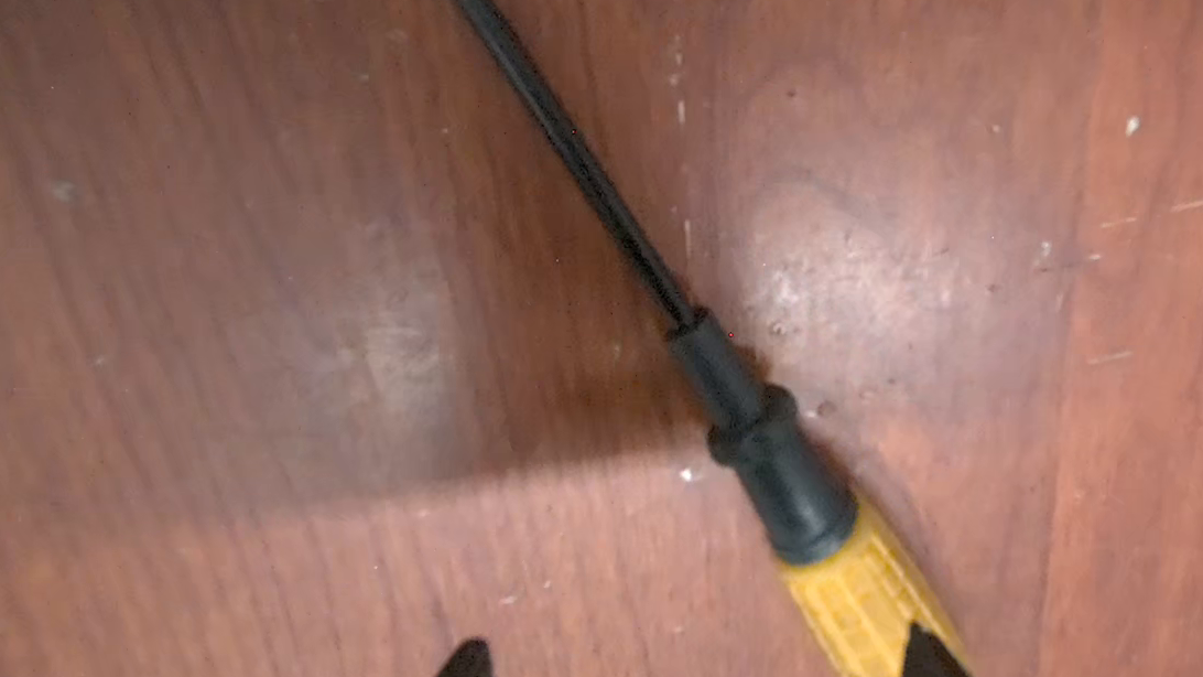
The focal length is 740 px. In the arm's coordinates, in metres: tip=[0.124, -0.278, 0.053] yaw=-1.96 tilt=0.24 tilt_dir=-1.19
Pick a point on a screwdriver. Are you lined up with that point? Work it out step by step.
Screwdriver: pixel (848, 572)
Where the gripper would land: (669, 457)
Gap right in the picture ≈ 0.027 m
Gap up in the picture ≈ -0.011 m
Picture right, in the arm's axes = (cos(yaw), sin(yaw)) = (cos(-1.96), sin(-1.96)) = (-0.379, -0.925)
Picture up, in the arm's axes = (-sin(yaw), cos(yaw)) = (0.925, -0.379)
Move = gap right × picture right + gap up × picture up = 0.027 × (-0.379, -0.925) + (-0.011) × (0.925, -0.379) = (-0.020, -0.021) m
New position = tip + move = (0.124, -0.278) + (-0.020, -0.021) = (0.104, -0.299) m
Length of the move = √((-0.020)² + (-0.021)²) = 0.029 m
Lined up (within 0.02 m)? 0.029 ≥ 0.02, so no
